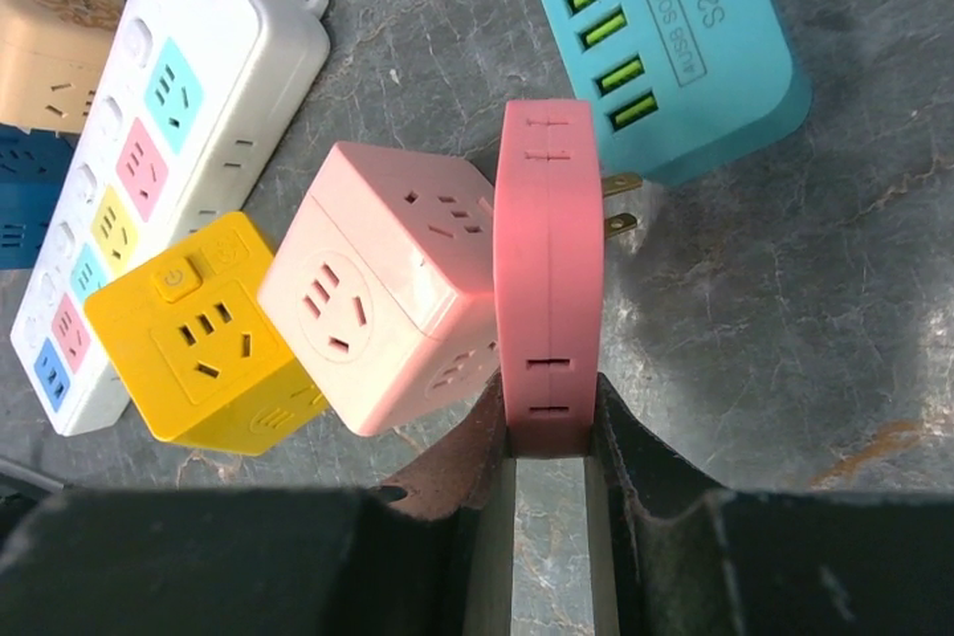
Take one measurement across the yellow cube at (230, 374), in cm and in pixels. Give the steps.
Actual size ~ 7.8 cm
Opposite edges: (162, 253), (271, 447)
Size in pixels = sqrt((271 - 162)**2 + (447 - 253)**2) = 223 px
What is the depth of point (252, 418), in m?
0.193
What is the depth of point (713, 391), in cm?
16.7
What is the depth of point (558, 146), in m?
0.099
